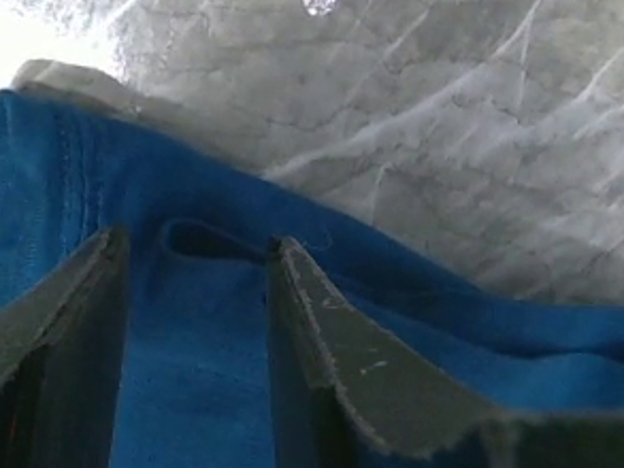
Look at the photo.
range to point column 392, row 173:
0.182m.
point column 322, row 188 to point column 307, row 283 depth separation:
0.065m.
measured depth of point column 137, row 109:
0.171m.
